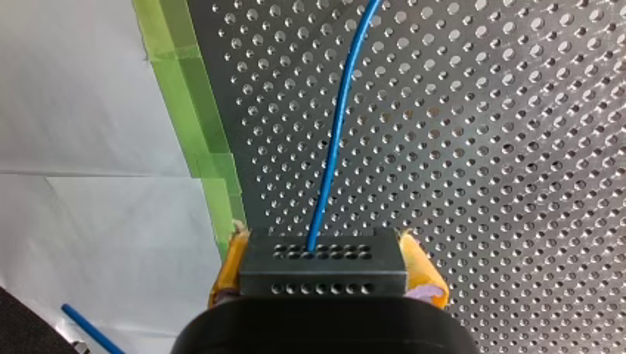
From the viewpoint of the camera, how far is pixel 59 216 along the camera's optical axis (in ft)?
1.735

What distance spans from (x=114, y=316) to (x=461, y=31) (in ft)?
1.833

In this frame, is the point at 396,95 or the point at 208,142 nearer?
the point at 396,95

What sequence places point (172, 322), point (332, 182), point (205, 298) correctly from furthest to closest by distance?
point (172, 322) → point (205, 298) → point (332, 182)

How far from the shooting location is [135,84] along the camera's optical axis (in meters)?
0.421

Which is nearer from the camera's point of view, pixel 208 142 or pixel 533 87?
pixel 533 87

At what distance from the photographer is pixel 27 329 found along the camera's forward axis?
0.631 metres

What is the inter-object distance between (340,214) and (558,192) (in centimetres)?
19.9

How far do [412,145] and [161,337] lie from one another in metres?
0.433

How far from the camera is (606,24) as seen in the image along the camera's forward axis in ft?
1.075

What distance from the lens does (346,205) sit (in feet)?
1.448

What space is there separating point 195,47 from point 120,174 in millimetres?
173

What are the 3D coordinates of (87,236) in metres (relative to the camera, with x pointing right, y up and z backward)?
(-0.274, -0.057, -0.540)

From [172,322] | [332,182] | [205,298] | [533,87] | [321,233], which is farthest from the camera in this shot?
[172,322]

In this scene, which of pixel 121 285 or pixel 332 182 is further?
pixel 121 285

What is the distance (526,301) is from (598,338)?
89 mm

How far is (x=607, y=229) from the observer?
404 millimetres

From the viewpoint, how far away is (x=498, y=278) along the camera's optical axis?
449 millimetres

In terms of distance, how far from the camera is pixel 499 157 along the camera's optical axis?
1.280ft

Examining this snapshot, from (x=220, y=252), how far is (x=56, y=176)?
20.2 centimetres

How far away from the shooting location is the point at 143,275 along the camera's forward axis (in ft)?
1.820

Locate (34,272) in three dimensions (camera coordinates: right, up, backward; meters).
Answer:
(-0.374, -0.110, -0.595)

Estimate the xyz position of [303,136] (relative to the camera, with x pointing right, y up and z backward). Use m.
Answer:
(-0.011, 0.050, -0.414)
